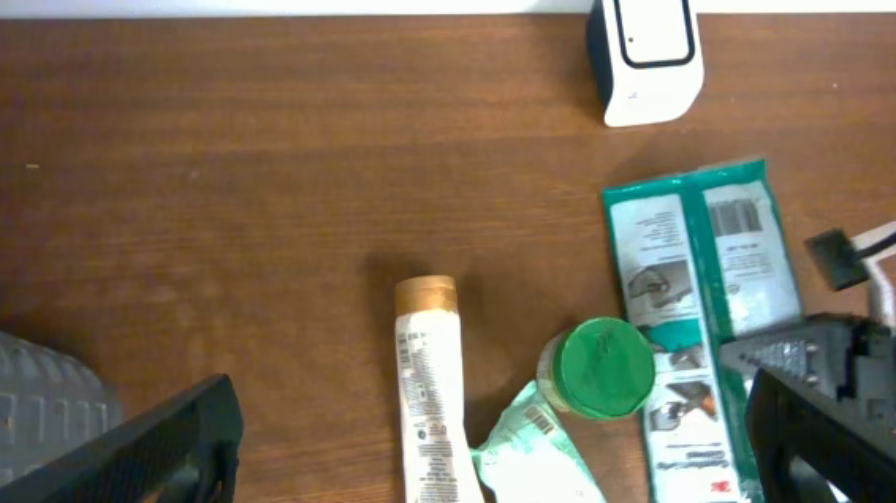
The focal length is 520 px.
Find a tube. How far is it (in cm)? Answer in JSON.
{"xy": [440, 480], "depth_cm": 34.9}
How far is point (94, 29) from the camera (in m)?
0.48
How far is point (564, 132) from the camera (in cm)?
50.3
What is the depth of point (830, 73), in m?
0.57
